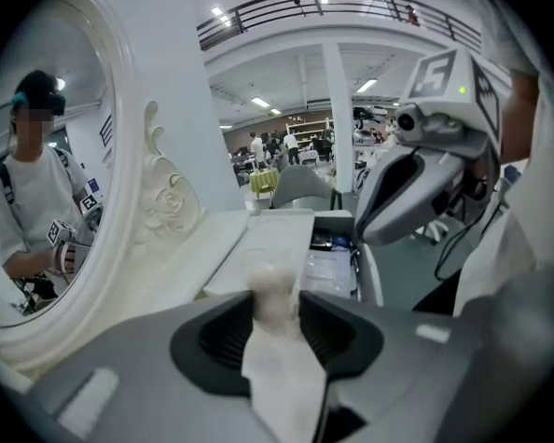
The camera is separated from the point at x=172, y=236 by 0.267 meters.
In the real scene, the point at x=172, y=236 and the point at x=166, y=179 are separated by 0.128 meters, point to point.
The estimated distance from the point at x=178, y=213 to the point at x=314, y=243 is 0.324 meters.
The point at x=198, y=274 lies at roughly 0.215 meters from the camera.
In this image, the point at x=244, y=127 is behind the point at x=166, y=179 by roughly 4.115 meters.
